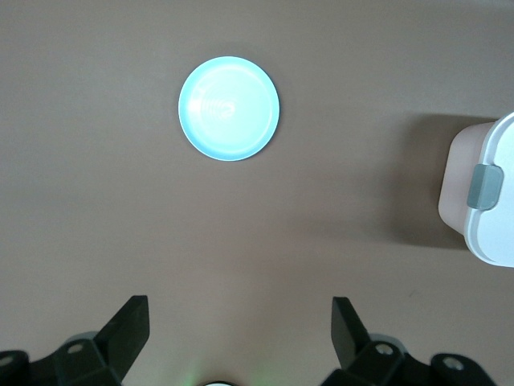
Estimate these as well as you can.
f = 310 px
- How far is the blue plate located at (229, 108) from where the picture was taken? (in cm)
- 57.7 cm
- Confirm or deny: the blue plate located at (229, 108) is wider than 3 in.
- Yep
